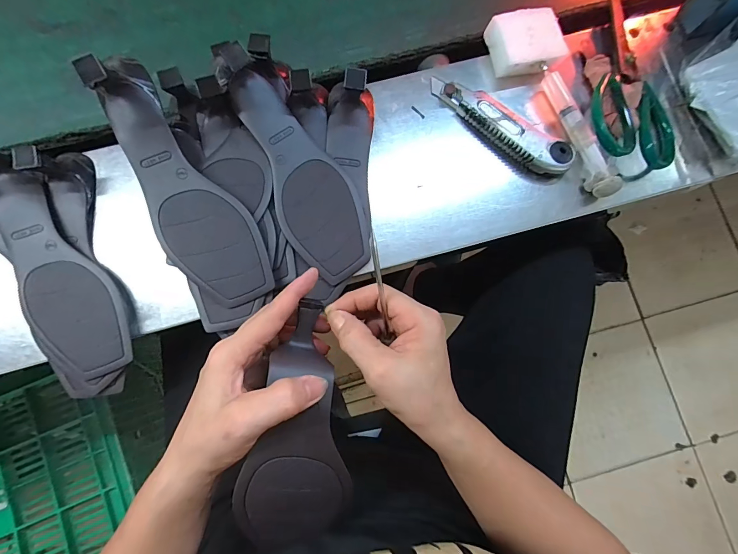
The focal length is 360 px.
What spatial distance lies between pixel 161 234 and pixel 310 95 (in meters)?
0.192

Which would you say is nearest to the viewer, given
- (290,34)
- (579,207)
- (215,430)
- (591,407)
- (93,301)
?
(215,430)

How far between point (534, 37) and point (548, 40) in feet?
0.051

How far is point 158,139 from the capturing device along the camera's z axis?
316mm

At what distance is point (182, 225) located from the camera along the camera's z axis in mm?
326

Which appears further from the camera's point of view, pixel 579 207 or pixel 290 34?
pixel 290 34

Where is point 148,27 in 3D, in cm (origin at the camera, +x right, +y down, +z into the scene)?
(-25.3, -28.6, 41.2)

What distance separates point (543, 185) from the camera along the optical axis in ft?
1.238

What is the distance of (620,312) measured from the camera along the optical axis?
1188 millimetres

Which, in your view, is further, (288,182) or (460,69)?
(460,69)

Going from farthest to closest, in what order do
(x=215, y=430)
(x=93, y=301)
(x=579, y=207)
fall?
(x=579, y=207)
(x=93, y=301)
(x=215, y=430)

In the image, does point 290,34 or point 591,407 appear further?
point 591,407

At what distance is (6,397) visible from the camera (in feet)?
1.790

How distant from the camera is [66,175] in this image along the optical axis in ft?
1.129

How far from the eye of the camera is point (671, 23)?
1.335 ft

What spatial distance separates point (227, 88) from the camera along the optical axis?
33.9cm

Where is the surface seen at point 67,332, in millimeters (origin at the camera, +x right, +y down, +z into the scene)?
(-272, 50, 325)

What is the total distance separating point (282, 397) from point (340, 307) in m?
0.085

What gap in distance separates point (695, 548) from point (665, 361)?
55.9 centimetres

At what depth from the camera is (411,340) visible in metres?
0.255

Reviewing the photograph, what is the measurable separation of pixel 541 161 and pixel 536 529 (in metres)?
0.318

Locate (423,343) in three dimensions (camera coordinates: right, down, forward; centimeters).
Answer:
(3.8, 4.6, 25.0)

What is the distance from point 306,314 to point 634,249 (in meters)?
1.484
